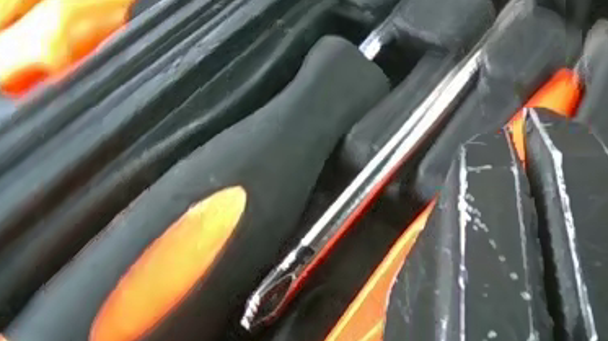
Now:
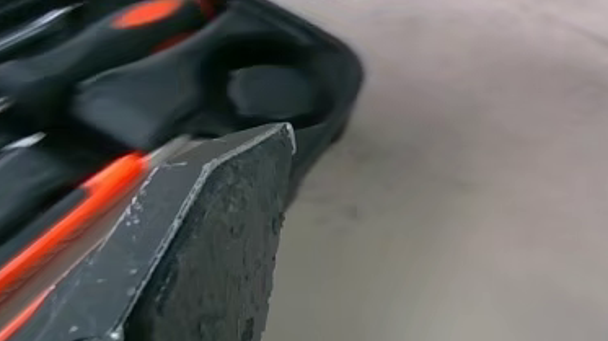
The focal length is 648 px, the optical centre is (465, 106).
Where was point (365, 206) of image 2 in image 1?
out of view
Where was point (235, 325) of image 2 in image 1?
on the gripper
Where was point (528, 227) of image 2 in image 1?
out of view
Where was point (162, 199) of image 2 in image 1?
on the gripper
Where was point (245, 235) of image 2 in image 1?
on the gripper
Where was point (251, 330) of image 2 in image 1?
on the gripper
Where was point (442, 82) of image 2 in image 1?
out of view
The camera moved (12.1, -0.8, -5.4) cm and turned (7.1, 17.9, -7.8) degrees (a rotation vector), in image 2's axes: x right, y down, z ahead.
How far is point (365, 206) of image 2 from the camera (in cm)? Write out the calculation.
Same point in image 1: out of view, so can't triangulate
Depth by eye ≈ 23.9 cm
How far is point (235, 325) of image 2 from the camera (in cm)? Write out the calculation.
Same point in image 1: it moves with the camera, so can't triangulate
Depth by eye ≈ 7.7 cm
